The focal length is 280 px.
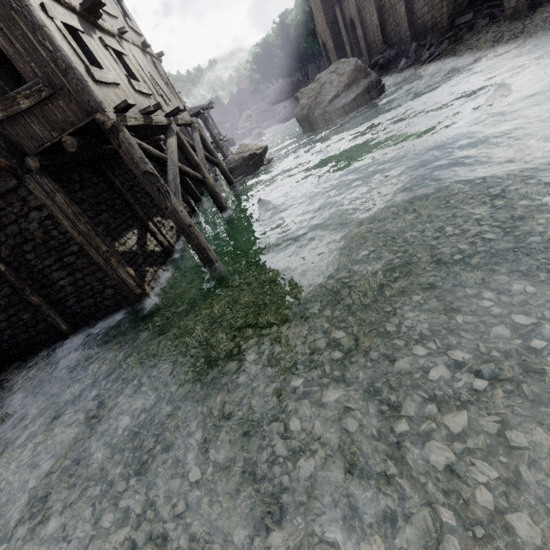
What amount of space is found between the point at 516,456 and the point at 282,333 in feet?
11.0

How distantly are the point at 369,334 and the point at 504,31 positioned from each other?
18.9 m

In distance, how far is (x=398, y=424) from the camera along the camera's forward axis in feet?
9.85

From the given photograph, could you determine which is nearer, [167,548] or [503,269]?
[167,548]

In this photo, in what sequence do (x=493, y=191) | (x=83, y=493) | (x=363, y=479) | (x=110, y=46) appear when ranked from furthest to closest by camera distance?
(x=110, y=46) → (x=493, y=191) → (x=83, y=493) → (x=363, y=479)

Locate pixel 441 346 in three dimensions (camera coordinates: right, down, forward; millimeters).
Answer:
(2155, 930, 3564)

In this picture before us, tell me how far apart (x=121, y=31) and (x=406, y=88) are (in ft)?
53.9

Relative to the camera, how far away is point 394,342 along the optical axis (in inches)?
153

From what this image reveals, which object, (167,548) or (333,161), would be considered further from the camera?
(333,161)

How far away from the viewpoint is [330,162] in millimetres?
13383

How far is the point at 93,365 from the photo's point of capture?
271 inches

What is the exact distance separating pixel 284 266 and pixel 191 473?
15.2 ft

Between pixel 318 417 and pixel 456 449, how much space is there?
4.85 ft

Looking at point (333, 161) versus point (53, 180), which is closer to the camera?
point (53, 180)

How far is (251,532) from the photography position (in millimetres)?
2822

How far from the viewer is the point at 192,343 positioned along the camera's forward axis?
5.97 meters

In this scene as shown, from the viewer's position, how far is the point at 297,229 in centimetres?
877

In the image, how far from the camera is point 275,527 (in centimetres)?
277

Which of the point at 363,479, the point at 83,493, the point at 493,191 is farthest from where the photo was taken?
the point at 493,191

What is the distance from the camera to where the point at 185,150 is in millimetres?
10586

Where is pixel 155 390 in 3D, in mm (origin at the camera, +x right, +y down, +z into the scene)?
(-2257, 2192, 5215)

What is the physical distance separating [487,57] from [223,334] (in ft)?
55.8

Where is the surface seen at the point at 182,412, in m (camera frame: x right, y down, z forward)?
(-1.52, 2.25, 4.52)
